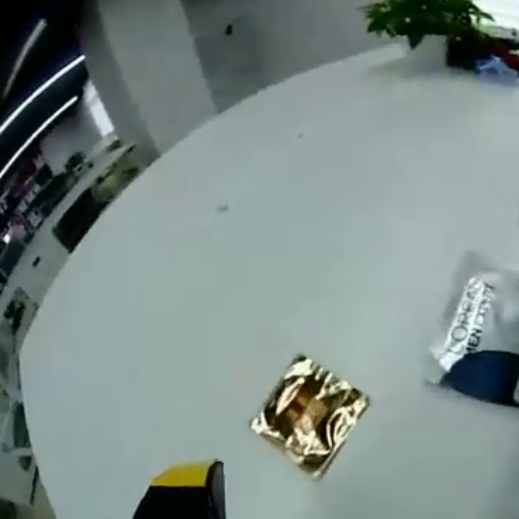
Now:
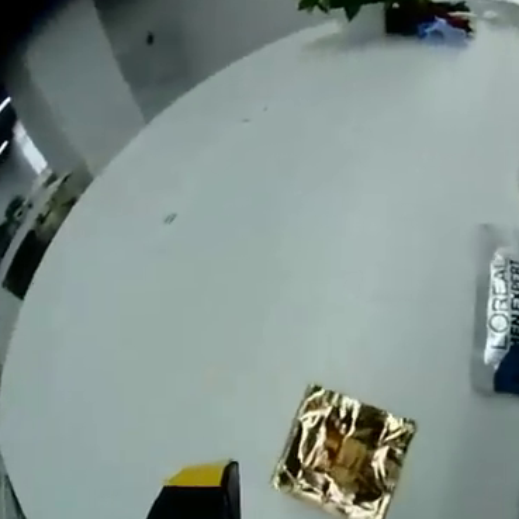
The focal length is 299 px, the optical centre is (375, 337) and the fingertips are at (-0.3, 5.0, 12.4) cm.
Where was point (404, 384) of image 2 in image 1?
[367, 366]
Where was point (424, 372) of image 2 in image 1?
[386, 360]
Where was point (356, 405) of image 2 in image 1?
[328, 375]
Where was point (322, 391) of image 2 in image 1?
[306, 361]
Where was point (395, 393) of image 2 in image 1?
[359, 371]
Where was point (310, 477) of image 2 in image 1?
[279, 424]
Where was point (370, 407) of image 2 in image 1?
[338, 379]
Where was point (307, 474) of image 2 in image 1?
[278, 422]
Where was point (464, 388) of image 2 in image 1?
[416, 379]
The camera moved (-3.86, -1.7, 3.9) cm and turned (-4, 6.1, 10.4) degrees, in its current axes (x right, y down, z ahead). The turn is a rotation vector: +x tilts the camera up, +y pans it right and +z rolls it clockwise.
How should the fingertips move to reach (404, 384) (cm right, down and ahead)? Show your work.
In image 1: (367, 366)
Lens distortion: small
With the camera's turn undone = (367, 366) rotated by (4, -6.1, -10.4) degrees = (339, 349)
Disparity in x = 339 − 404 = -65 px
Pixels from centre = 339 − 375 = -36 px
Depth = (focal length × move right − pixels from centre × move ahead) / disparity = (299 × (-3.86) − (-36) × 3.9) / (-65) = (-1154.14 − (-140.4)) / (-65) = -1013.74 / (-65) = 15.6 cm
Right of the camera = (x − centre x) × depth / focal length = (404 − 375) × 15.6 / 299 = 1.5 cm
Down from the camera = (y − centre y) × depth / focal length = (384 − 337) × 15.6 / 299 = 2.5 cm
Offset = (right, down, depth) − fingertips = (1.5, 2.5, 15.6) − (-0.3, 5.0, 12.4) = (1.8, -2.5, 3.2) cm
Between the fingers? no
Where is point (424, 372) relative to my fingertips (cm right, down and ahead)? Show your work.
In image 1: (386, 360)
Lens distortion: small
With the camera's turn undone = (386, 360) rotated by (4, -6.1, -10.4) degrees = (356, 340)
Disparity in x = 356 − 424 = -68 px
Pixels from centre = 356 − 375 = -19 px
Depth = (focal length × move right − pixels from centre × move ahead) / disparity = (299 × (-3.86) − (-19) × 3.9) / (-68) = (-1154.14 − (-74.1)) / (-68) = -1080.04 / (-68) = 15.9 cm
Right of the camera = (x − centre x) × depth / focal length = (424 − 375) × 15.9 / 299 = 2.6 cm
Down from the camera = (y − centre y) × depth / focal length = (372 − 337) × 15.9 / 299 = 1.9 cm
Offset = (right, down, depth) − fingertips = (2.6, 1.9, 15.9) − (-0.3, 5.0, 12.4) = (2.9, -3.1, 3.5) cm
Between the fingers? no
